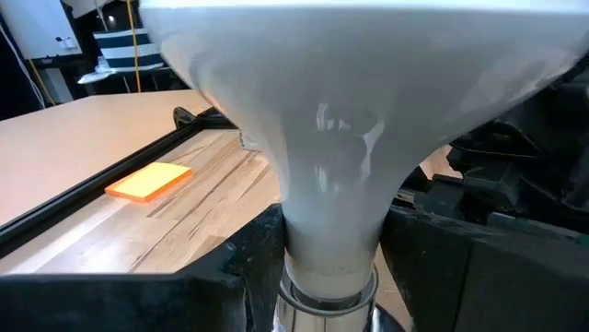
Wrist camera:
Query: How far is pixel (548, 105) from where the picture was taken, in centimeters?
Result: 12.2 cm
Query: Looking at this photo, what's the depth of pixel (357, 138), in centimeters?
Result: 6.3 cm
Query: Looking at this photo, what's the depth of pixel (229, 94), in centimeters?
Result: 6.2 cm
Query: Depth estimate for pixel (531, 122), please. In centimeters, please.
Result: 12.5 cm
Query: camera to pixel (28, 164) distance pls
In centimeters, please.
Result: 50.3 cm
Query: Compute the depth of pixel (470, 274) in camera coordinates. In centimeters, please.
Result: 6.3 cm
